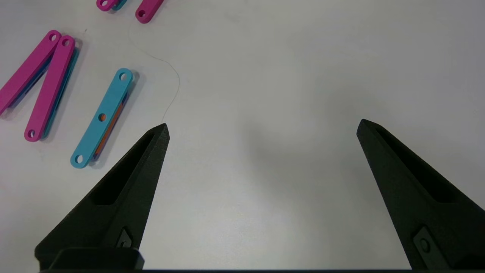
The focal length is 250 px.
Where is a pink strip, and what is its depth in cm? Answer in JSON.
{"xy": [64, 49], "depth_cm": 28.5}
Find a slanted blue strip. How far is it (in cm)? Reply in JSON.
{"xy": [116, 91], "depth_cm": 26.7}
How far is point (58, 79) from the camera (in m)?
0.280
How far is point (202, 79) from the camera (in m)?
0.270
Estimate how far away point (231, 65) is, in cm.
26.8
